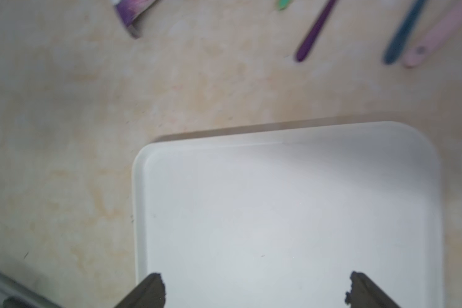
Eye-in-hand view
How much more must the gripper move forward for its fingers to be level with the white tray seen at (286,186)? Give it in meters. 0.104m
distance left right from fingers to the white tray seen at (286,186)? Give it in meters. right 0.020m
